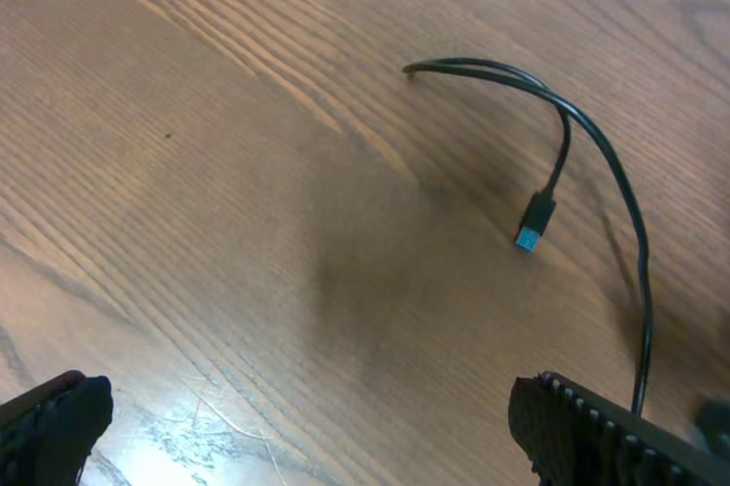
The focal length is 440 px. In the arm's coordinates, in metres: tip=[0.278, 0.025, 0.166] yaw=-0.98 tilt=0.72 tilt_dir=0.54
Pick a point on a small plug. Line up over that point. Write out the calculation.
Small plug: pixel (542, 204)
Going straight down, the gripper lands at: (295, 374)
Gap right in the picture: about 0.163 m
Gap up in the picture: about 0.111 m
Picture right, in the arm's axes = (cos(yaw), sin(yaw)) = (cos(-0.98), sin(-0.98)) = (0.557, -0.830)
Picture up, in the arm's axes = (-sin(yaw), cos(yaw)) = (0.830, 0.557)
Move = gap right * picture right + gap up * picture up = 0.163 * (0.557, -0.830) + 0.111 * (0.830, 0.557) = (0.183, -0.073) m
New position = tip + move = (0.278, 0.025) + (0.183, -0.073) = (0.461, -0.048) m
Distance to move = sqrt(0.183^2 + (-0.073)^2) = 0.197 m
Lined up already (within 0.02 m)? 0.197 >= 0.02, so no
